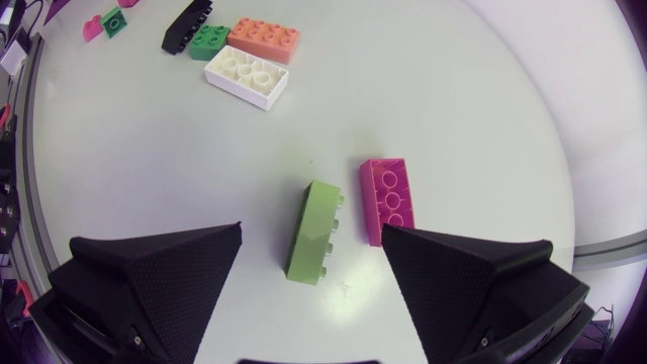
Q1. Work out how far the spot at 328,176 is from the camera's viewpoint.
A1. 17.6 cm

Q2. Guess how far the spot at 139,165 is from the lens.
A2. 14.8 cm

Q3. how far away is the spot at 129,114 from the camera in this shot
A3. 15.5 cm

